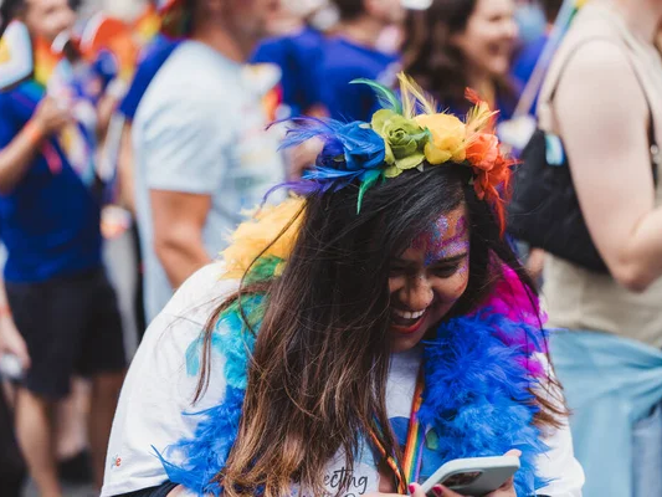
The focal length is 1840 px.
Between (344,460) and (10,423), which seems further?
(10,423)

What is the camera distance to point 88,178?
7029 mm

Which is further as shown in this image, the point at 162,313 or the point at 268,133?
the point at 268,133

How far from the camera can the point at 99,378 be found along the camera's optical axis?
6.92 meters

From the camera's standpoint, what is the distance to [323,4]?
44.1ft

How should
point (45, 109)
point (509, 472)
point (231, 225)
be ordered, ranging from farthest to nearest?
1. point (45, 109)
2. point (231, 225)
3. point (509, 472)

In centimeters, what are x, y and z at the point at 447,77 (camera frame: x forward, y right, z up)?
(668, 42, 62)

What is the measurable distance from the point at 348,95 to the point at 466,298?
3770mm

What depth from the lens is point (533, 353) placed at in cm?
349

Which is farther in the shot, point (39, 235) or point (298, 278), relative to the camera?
point (39, 235)

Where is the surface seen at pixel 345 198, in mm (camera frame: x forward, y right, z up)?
(3024, 25, 83)

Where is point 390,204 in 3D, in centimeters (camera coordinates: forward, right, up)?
(297, 10, 7)

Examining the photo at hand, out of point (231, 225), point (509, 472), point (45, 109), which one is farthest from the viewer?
point (45, 109)

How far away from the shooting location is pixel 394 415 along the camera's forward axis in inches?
129

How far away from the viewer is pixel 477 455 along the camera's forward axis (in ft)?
10.5

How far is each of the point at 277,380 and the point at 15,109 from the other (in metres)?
3.90

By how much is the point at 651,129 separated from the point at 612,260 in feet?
1.04

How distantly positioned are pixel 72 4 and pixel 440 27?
2245 mm

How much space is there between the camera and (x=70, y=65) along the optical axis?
866 cm

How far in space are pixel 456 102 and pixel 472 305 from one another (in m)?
3.20

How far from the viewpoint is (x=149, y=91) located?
571 centimetres

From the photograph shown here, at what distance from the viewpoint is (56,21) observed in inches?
286

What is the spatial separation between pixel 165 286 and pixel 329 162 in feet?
9.21
